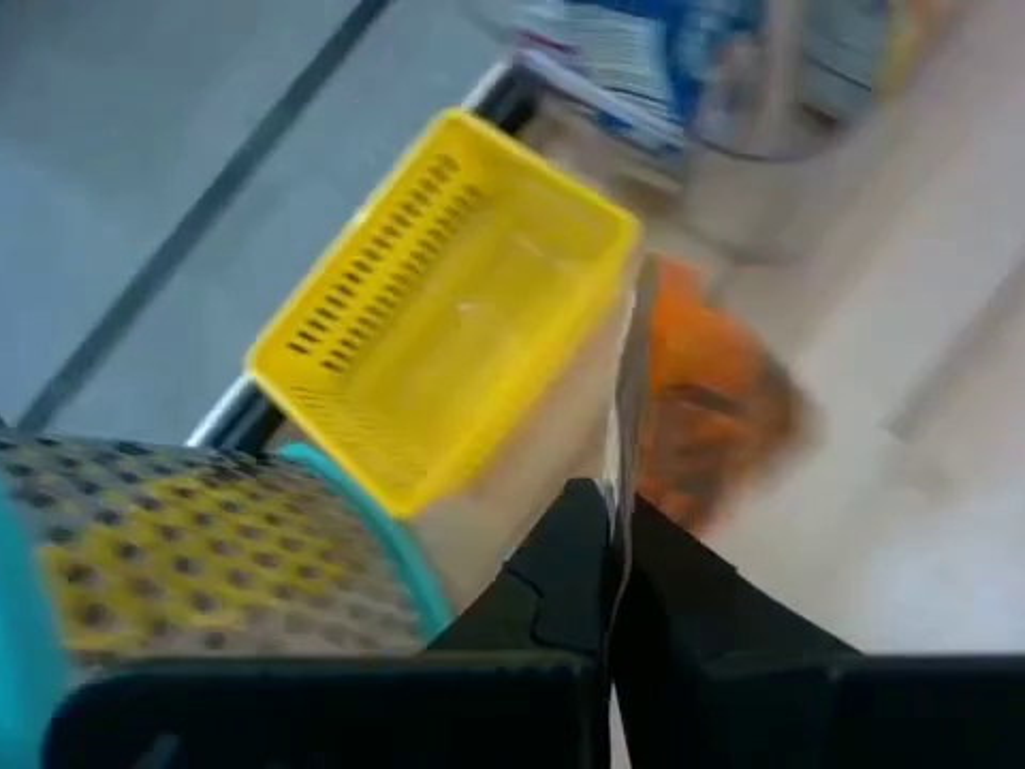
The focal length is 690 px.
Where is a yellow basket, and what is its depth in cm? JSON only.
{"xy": [417, 342], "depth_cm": 35.1}
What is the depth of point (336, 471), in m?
0.337
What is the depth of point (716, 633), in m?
0.062
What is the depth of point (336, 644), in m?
0.245
